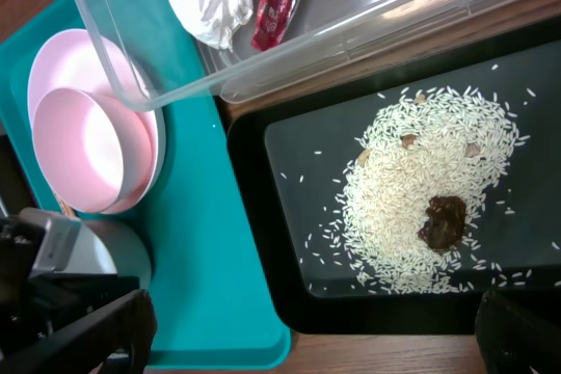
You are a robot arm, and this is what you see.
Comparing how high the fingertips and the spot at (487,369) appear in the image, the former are higher.
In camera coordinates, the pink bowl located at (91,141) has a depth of 373 millimetres.
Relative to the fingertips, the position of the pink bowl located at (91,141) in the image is higher.
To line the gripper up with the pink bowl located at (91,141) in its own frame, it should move 249 millimetres to the left and 39 millimetres down.
